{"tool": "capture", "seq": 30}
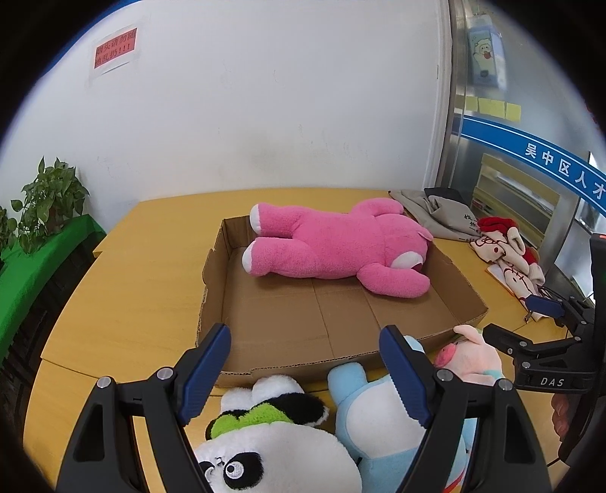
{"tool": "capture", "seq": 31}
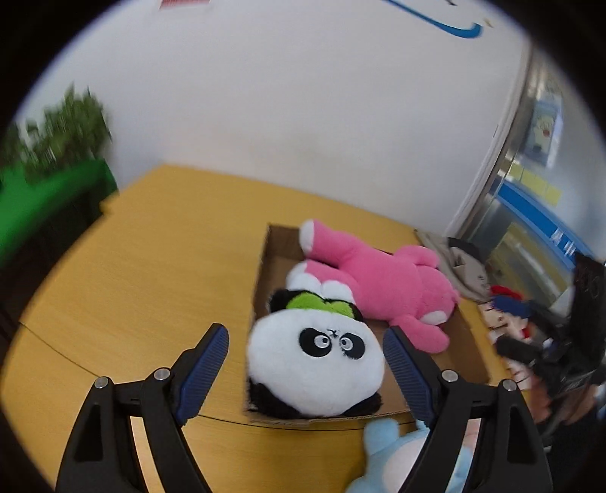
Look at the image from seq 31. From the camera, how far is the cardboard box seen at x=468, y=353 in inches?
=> 14.7 in.
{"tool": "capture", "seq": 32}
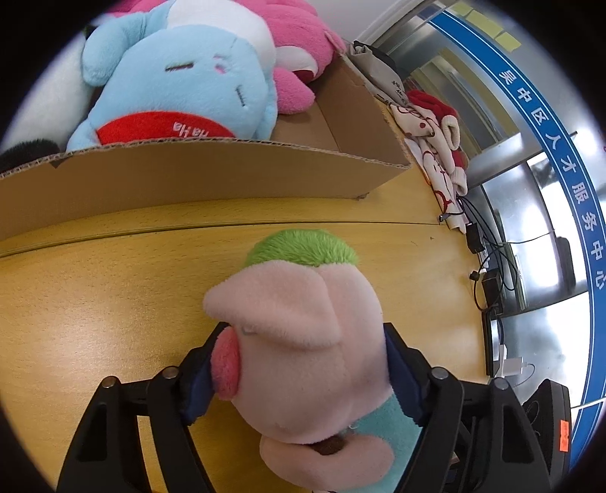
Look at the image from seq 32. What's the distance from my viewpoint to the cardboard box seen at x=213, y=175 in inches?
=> 4.7 in.
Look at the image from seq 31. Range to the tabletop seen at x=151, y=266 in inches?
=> 15.1 in.
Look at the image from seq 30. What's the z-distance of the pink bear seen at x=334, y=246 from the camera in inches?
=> 15.9 in.
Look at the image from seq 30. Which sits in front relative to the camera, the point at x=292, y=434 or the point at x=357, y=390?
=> The point at x=292, y=434.
